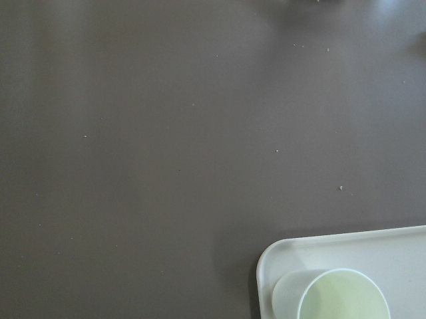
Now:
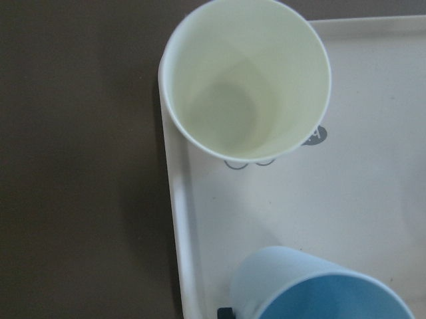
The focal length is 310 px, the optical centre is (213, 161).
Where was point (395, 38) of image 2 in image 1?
[407, 237]
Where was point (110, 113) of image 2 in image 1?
[219, 298]
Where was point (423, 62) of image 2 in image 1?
out of view
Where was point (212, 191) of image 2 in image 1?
out of view
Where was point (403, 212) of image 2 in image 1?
out of view
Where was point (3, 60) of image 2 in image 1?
[146, 258]
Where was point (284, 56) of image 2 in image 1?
[352, 286]
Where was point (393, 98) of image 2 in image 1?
[408, 281]
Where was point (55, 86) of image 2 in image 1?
[182, 278]
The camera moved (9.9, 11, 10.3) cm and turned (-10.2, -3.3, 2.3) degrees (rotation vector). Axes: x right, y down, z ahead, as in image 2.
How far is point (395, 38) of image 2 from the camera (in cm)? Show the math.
In image 1: (407, 237)
Lens distortion: small
Corrected for the turn = (407, 237) rotated by (10.2, 3.3, -2.3) degrees = (429, 174)
Disparity in y = 174 - 38 = 136 px
Pixels from centre = 174 - 161 = 13 px
Depth = (focal length * move down - pixels from centre * move ahead) / disparity = (310 * 11 - 13 * 10.3) / 136 = (3410 - 133.9) / 136 = 3276.1 / 136 = 24.1 cm
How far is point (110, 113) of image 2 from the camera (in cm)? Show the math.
In image 1: (219, 298)
Lens distortion: small
Corrected for the turn = (219, 298) rotated by (10.2, 3.3, -2.3) degrees = (240, 236)
Disparity in x = 240 - 110 = 130 px
Pixels from centre = 240 - 213 = 27 px
Depth = (focal length * move right - pixels from centre * move ahead) / disparity = (310 * 9.9 - 27 * 10.3) / 130 = (3069 - 278.1) / 130 = 2790.9 / 130 = 21.5 cm
